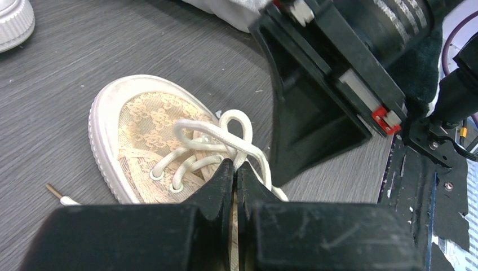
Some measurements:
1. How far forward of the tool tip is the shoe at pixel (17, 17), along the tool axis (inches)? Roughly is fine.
About 5 inches along the axis.
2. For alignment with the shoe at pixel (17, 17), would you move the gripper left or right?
That's left.
